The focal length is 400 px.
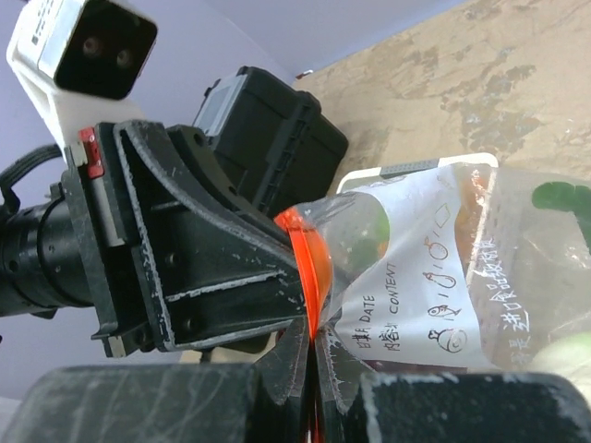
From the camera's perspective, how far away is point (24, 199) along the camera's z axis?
0.71 meters

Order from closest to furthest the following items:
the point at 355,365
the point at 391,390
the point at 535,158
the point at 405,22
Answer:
the point at 391,390
the point at 355,365
the point at 535,158
the point at 405,22

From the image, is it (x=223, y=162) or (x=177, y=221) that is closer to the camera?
(x=177, y=221)

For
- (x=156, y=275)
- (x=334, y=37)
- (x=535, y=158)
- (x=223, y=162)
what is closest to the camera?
(x=156, y=275)

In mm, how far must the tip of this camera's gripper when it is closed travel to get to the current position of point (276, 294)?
26

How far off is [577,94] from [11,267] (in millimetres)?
506

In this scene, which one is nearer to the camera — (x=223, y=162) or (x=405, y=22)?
(x=223, y=162)

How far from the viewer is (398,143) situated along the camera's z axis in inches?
23.38

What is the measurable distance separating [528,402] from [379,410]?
0.040ft

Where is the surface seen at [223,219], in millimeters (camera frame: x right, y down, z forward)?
(-29, -1, 165)

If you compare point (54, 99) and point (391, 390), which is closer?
point (391, 390)

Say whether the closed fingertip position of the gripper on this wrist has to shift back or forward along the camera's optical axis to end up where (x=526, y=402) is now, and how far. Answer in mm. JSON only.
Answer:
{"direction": "back", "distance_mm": 114}

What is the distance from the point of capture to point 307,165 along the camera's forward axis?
63.6 centimetres

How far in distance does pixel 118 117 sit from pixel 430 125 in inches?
18.15

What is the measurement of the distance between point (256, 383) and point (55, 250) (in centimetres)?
18.3

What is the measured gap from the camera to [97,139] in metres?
0.17

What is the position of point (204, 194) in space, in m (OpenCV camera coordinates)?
(-0.039, -0.012, 0.174)

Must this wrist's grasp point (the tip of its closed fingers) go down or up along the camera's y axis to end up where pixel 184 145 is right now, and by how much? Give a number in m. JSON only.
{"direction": "up", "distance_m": 0.075}

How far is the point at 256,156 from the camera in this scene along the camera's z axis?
590 mm

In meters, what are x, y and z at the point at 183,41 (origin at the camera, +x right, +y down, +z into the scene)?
(-0.236, -0.382, 0.863)

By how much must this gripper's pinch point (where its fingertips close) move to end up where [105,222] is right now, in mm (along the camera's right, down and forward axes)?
(-85, -37, 26)

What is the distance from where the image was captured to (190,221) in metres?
0.17

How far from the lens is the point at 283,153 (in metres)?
0.61

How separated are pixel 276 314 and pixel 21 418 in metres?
0.14

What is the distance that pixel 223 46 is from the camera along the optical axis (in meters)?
0.92

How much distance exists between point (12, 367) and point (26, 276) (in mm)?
656

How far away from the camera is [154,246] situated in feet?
0.56
